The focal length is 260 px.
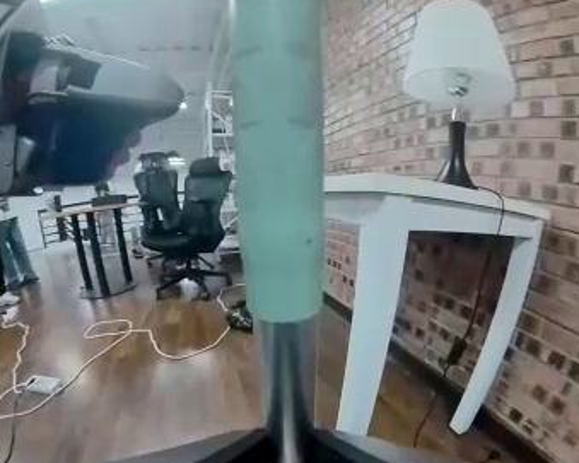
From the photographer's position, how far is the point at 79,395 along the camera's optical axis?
30.09 inches

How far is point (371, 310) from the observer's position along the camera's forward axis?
14.58 inches

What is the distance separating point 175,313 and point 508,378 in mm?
1823

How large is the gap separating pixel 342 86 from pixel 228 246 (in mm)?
2147

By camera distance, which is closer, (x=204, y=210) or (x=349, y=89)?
(x=349, y=89)

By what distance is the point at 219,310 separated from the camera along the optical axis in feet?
5.489

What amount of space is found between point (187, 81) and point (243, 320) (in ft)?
15.009

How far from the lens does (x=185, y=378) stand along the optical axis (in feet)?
3.103

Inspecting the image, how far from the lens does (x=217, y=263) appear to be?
286.6 centimetres

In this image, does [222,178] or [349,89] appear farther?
[222,178]

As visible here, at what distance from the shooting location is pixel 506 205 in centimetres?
44.1

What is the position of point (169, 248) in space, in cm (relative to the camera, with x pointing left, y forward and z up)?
(87.0, 180.8, -9.5)

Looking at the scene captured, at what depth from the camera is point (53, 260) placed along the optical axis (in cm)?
341.0

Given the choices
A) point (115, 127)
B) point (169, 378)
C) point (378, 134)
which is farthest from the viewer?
point (378, 134)

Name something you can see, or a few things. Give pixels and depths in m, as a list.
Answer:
- pole (284, 422): 0.081 m

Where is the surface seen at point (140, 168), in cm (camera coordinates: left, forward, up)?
(156.6, 263.7, 74.0)

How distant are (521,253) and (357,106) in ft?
3.733

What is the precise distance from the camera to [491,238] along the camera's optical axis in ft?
2.357
